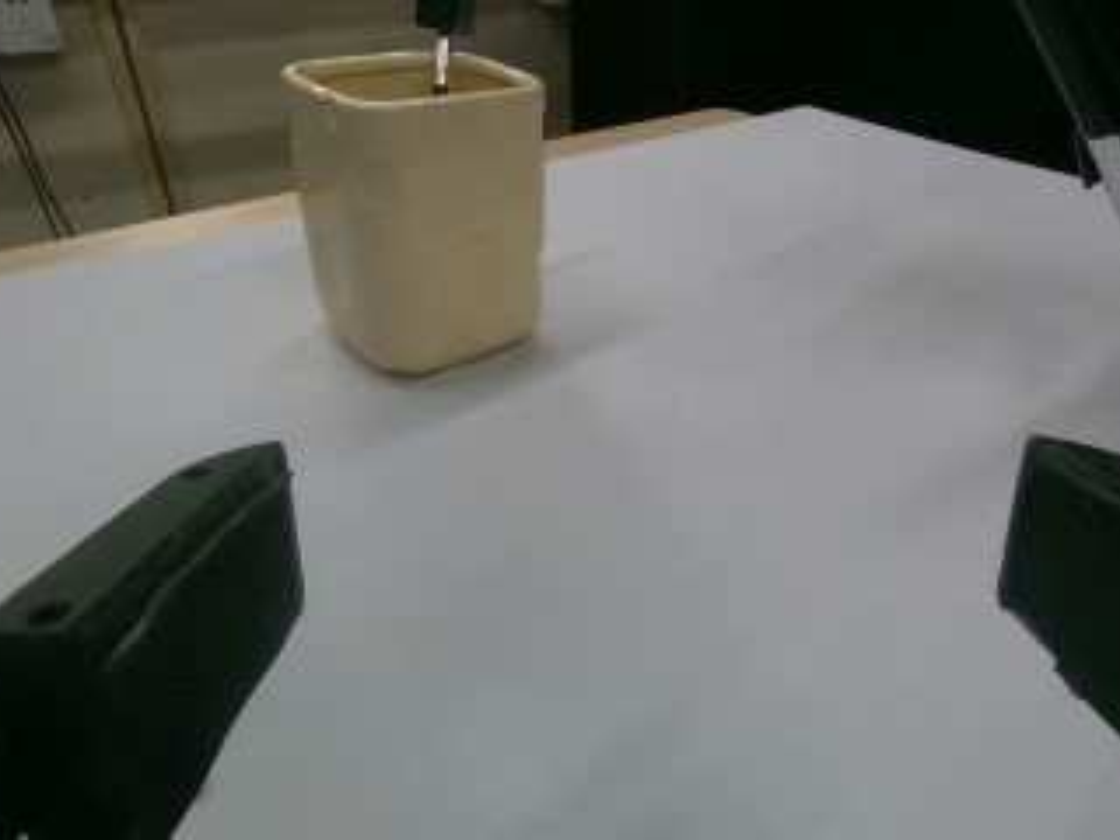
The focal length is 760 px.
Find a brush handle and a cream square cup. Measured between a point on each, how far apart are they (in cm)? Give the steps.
Brush handle: at (1097, 96), depth: about 24.5 cm
Cream square cup: at (418, 162), depth: about 25.9 cm
Gap across the image: about 22.4 cm
Depth gap = 25.9 - 24.5 = 1.4 cm
Total distance = sqrt(gap across the image^2 + depth gap^2) = sqrt(22.4^2 + 1.4^2) = 22.4 cm
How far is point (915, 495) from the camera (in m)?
0.265
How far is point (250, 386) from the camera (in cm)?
30.4
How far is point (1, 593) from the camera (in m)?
0.216
